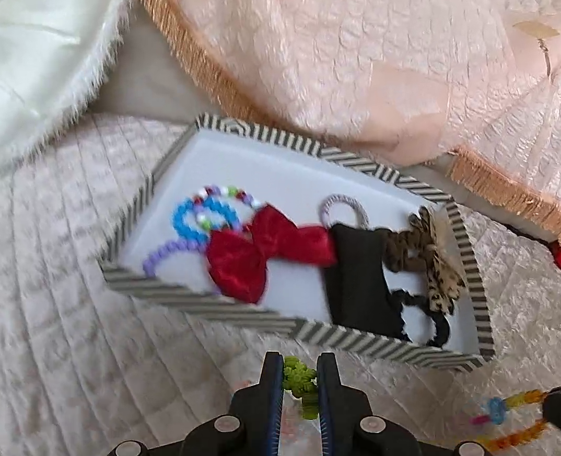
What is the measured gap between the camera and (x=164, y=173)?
0.964 feet

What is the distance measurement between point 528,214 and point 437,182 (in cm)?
17.0

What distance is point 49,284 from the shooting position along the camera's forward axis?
0.215m

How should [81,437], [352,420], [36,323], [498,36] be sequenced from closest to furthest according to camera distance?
[352,420]
[81,437]
[36,323]
[498,36]

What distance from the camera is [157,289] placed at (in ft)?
0.684

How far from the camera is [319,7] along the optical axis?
1.065 ft

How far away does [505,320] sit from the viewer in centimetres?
30.0

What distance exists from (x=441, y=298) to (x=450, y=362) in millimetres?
64

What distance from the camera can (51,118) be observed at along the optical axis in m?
0.281

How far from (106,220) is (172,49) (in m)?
0.247

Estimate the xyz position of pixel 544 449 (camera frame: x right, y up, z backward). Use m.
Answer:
(0.277, -0.218, -0.187)

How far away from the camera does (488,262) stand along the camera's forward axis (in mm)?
362

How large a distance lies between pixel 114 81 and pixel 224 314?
0.407 meters

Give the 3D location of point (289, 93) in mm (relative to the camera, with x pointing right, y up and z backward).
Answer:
(8, 149, -333)

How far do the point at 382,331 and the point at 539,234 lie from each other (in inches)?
19.42

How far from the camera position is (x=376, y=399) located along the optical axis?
21.1 cm

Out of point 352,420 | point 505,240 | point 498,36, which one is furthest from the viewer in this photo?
point 505,240

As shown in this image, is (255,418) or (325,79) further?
(325,79)

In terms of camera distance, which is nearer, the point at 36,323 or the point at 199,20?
the point at 36,323

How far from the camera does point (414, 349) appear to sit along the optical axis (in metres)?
0.211

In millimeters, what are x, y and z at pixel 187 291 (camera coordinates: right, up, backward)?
(-62, -40, -202)

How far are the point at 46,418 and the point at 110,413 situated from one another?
5.1 cm

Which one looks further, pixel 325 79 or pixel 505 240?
pixel 505 240
